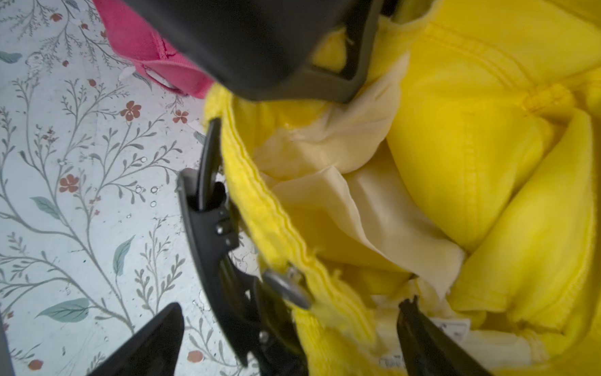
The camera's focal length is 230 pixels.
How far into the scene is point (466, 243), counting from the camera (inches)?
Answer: 6.5 inches
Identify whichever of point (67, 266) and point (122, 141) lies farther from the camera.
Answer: point (122, 141)
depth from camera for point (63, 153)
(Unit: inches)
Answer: 7.5 inches
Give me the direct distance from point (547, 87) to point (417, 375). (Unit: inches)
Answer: 7.1 inches
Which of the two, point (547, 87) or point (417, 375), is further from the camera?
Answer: point (547, 87)
